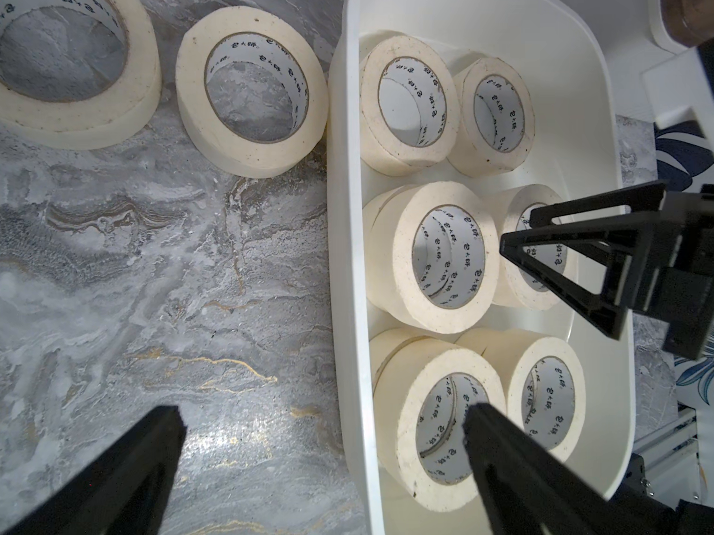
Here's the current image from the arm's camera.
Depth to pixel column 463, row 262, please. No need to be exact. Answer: The camera is 0.30 metres from pixel column 463, row 262.
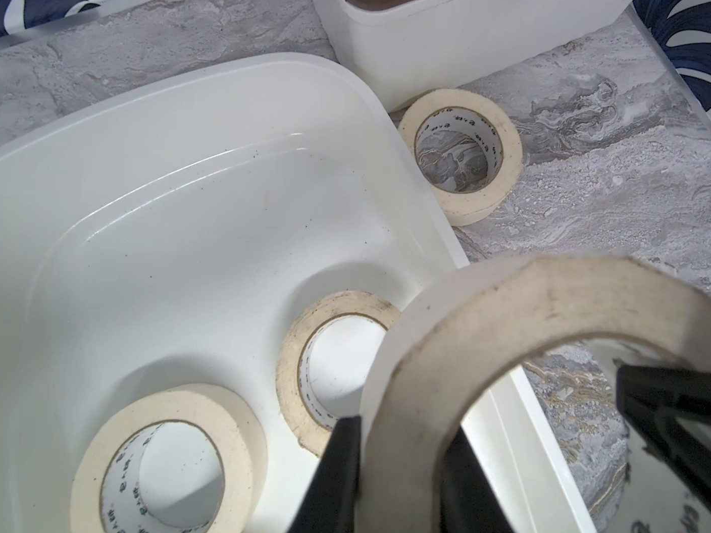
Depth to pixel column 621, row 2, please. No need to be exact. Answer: The camera is 0.29 metres from pixel column 621, row 2.
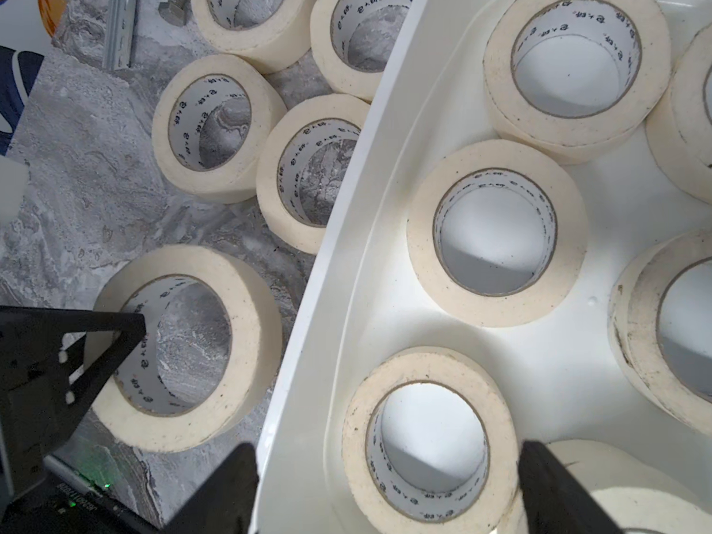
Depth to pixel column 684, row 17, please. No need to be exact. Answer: The camera is 0.25 metres from pixel column 684, row 17.
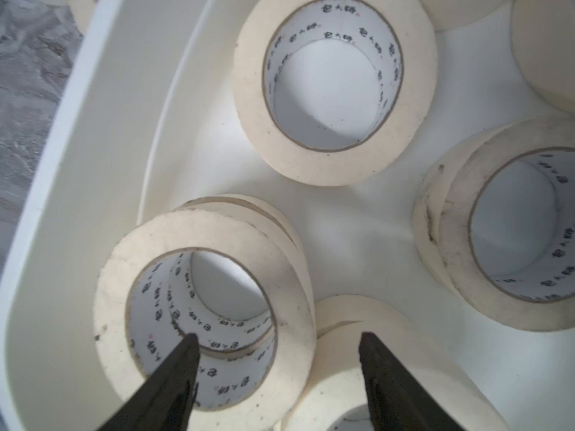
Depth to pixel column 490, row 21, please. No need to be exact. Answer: The camera is 0.16 metres from pixel column 490, row 21.
